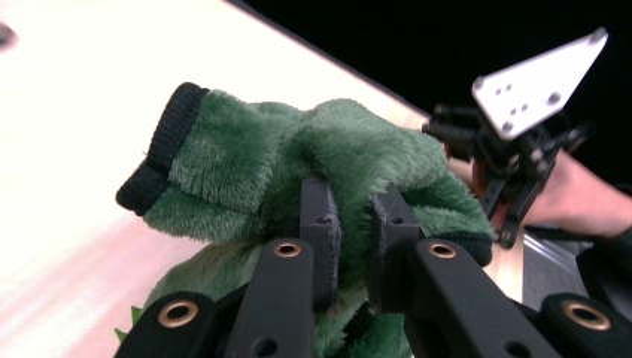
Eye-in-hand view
(1) For this image, is the camera closer to the spot at (394,158) or not, when compared with the spot at (118,133)?
Solution: yes
(2) Tell me how far into the scene the spot at (106,51) sits, measured from the camera. A rough figure will do. Don't use digits.
Solution: thirty-one centimetres
(3) Which is the closer of the two, the spot at (61,136) or the spot at (76,15)?
Solution: the spot at (61,136)
(4) At what distance from the camera does the spot at (17,91) appear? A rough figure will do. Don't use digits.
Solution: twenty-five centimetres
(5) Determine whether the spot at (394,196) is positioned at a distance of less than 7 centimetres from the camera.
Solution: no
